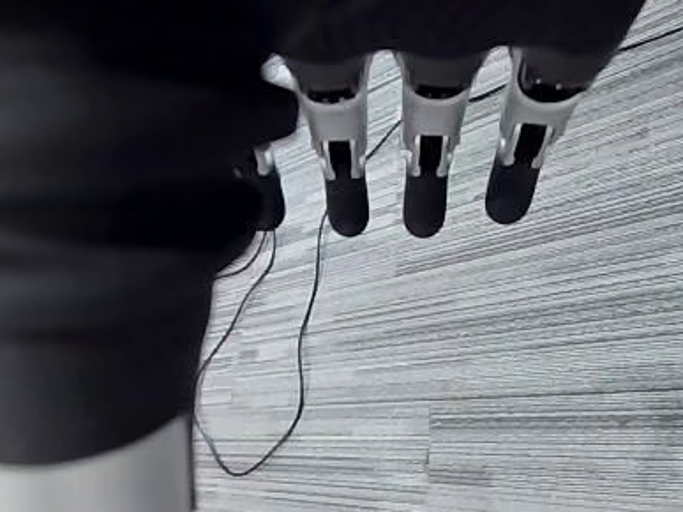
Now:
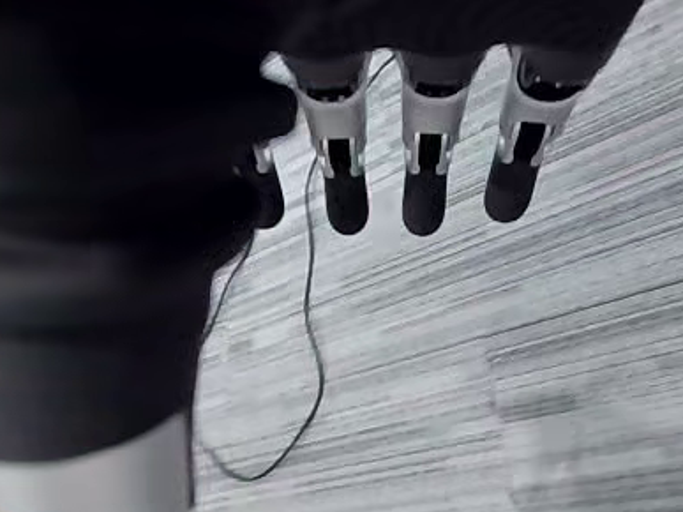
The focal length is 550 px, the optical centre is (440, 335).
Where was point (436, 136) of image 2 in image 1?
on the gripper
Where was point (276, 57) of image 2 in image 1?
on the gripper
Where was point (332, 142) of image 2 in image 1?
on the gripper
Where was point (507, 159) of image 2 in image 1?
on the gripper
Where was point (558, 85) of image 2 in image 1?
on the gripper
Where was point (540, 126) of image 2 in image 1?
on the gripper
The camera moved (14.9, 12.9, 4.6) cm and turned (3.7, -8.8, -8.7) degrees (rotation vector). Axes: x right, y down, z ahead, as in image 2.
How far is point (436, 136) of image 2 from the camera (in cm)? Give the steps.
Match in image 1: it moves with the camera, so can't triangulate
Estimated depth ≈ 15.5 cm
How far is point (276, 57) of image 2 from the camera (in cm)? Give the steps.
Match in image 1: it moves with the camera, so can't triangulate
Estimated depth ≈ 8.8 cm
